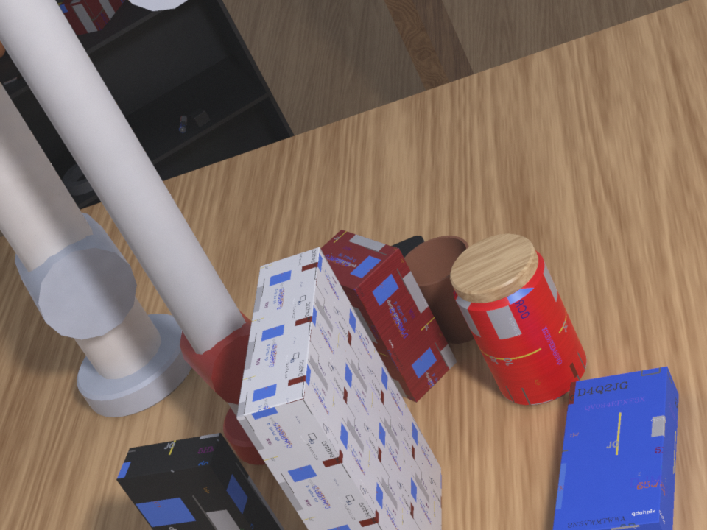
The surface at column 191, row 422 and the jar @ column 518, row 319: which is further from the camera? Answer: surface at column 191, row 422
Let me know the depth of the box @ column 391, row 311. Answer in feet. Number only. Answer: 5
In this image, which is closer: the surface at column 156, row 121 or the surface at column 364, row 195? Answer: surface at column 364, row 195
